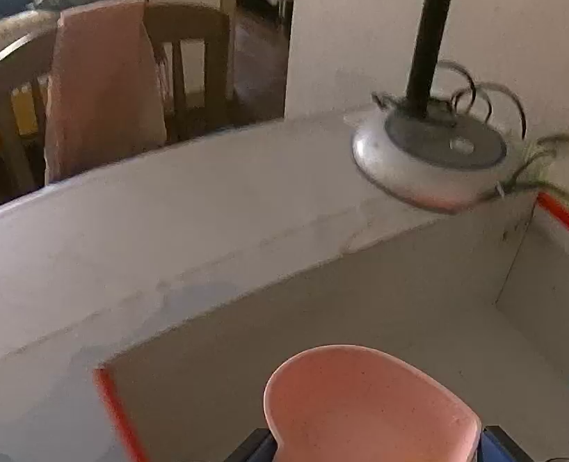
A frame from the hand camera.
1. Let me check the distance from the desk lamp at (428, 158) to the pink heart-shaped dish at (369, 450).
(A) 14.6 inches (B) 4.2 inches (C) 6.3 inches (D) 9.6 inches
(A)
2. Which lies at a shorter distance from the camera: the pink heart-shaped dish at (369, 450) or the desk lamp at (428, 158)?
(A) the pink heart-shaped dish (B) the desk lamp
(A)
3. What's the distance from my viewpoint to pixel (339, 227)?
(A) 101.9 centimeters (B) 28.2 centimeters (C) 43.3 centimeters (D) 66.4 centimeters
(C)
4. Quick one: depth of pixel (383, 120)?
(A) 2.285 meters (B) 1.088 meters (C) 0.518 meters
(C)
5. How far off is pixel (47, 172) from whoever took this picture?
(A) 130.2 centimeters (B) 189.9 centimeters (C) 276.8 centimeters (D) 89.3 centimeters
(D)
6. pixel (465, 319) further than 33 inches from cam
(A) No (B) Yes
(A)
